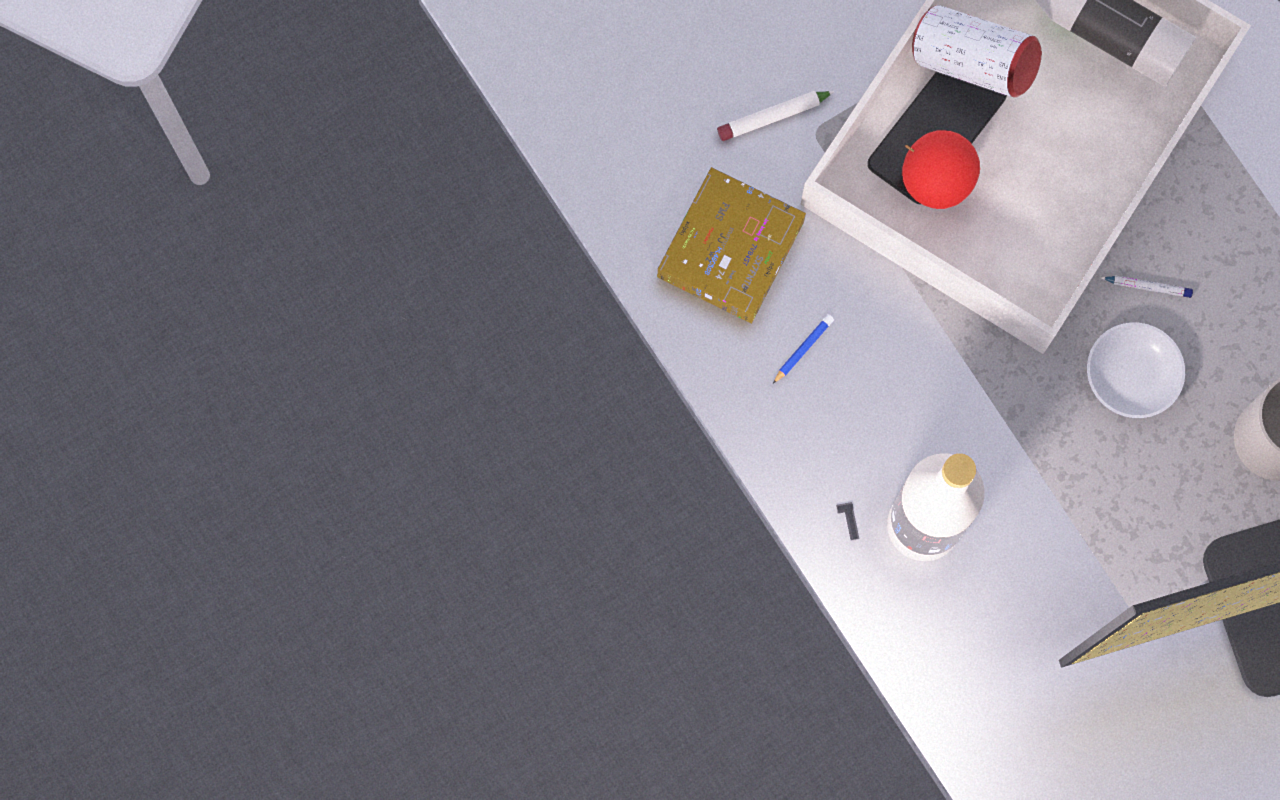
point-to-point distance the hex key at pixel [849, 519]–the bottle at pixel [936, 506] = 0.22m.
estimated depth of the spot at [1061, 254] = 2.74m.
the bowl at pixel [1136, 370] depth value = 2.71m.
